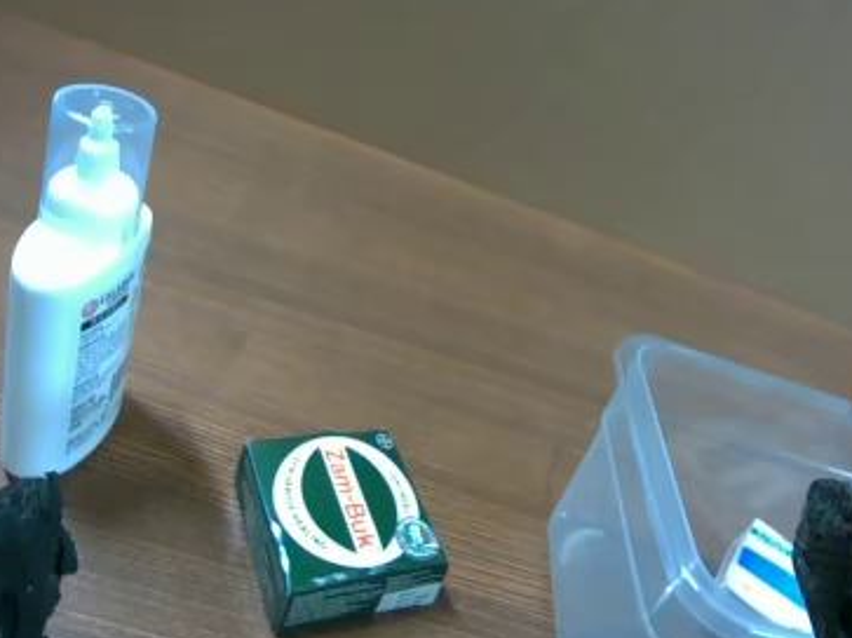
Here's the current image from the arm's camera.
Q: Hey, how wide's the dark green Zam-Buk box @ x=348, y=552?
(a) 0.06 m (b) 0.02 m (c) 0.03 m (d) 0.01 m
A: (a) 0.06 m
